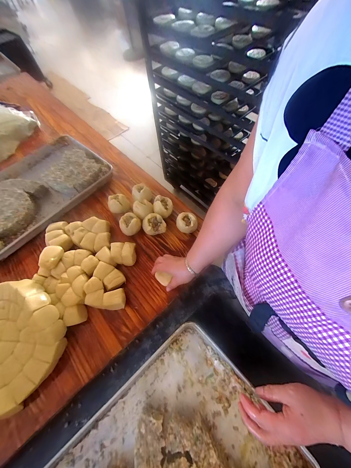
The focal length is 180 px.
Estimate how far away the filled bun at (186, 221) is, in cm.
61.3
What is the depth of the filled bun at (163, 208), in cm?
65.3
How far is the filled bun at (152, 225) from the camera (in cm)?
62.0
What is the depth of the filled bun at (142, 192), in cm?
68.4
